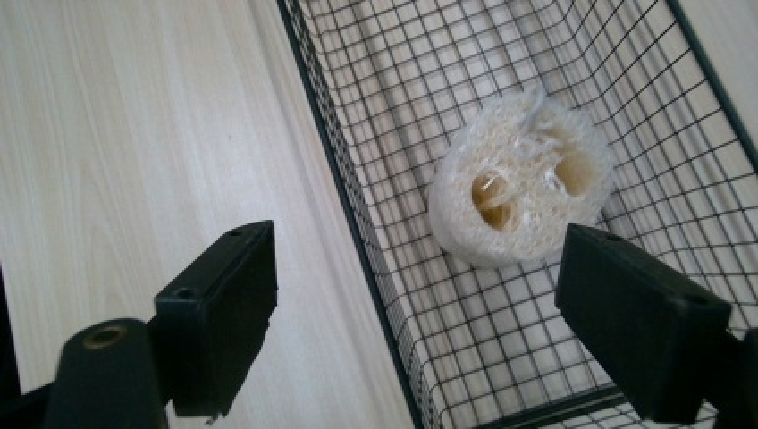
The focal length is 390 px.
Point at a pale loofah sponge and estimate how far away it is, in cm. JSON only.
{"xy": [524, 168], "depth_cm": 14.3}
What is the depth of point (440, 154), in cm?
23.0
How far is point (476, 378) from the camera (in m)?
0.209
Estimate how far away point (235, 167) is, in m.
0.244
